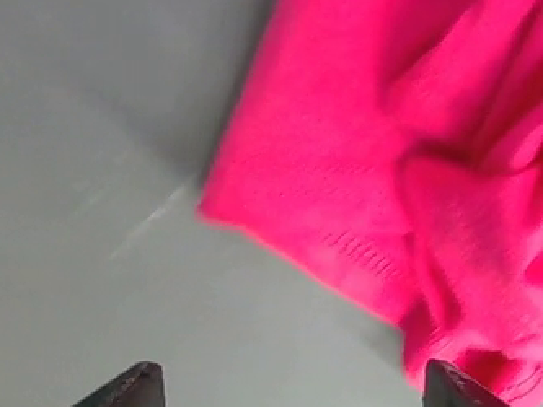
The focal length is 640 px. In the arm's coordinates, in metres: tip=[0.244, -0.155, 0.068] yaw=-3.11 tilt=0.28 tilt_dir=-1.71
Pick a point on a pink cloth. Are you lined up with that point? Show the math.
Pink cloth: at (509, 108)
Going straight down, the gripper lands at: (284, 261)
Offset right in the picture ≈ 0.055 m
Offset up in the picture ≈ 0.051 m
Picture right, in the arm's axes = (cos(yaw), sin(yaw)) = (cos(-3.11), sin(-3.11)) = (-1.000, -0.032)
Picture up, in the arm's axes = (-sin(yaw), cos(yaw)) = (0.032, -1.000)
Move = offset right * picture right + offset up * picture up = 0.055 * (-1.000, -0.032) + 0.051 * (0.032, -1.000) = (-0.053, -0.053) m
Target = tip + move = (0.244, -0.155) + (-0.053, -0.053) = (0.191, -0.208) m
Distance to move = sqrt((-0.053)^2 + (-0.053)^2) = 0.075 m
Lined up (within 0.02 m)? 0.075 >= 0.02, so no
